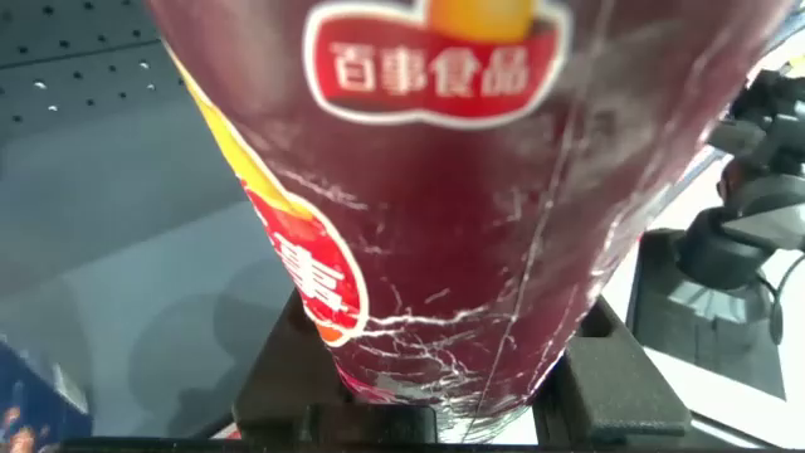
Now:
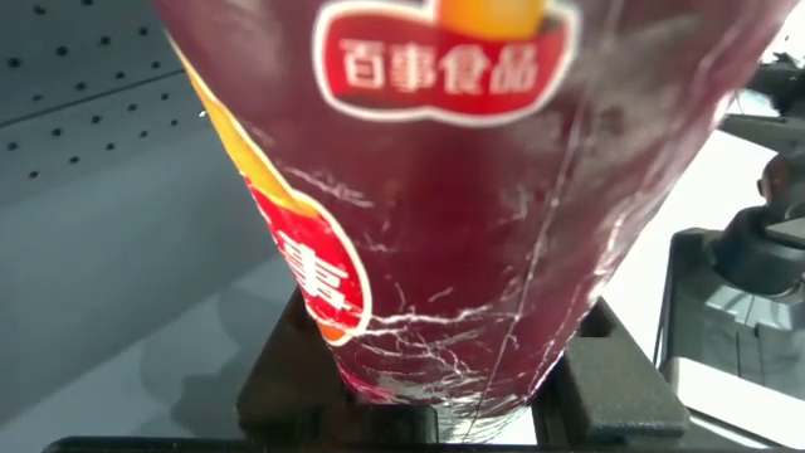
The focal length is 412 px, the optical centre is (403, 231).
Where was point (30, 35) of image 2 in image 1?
out of view
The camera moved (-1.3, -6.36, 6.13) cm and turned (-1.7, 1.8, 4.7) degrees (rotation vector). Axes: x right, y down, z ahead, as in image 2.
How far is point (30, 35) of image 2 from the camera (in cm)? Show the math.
Same point in image 1: out of view, so can't triangulate
Depth by eye ≈ 23.8 cm
